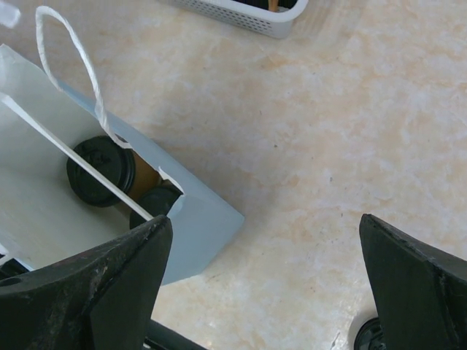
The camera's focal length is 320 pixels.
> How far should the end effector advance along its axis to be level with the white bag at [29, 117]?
5.8 inches
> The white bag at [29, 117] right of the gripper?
no
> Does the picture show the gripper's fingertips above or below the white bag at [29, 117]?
below
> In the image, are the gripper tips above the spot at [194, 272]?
yes
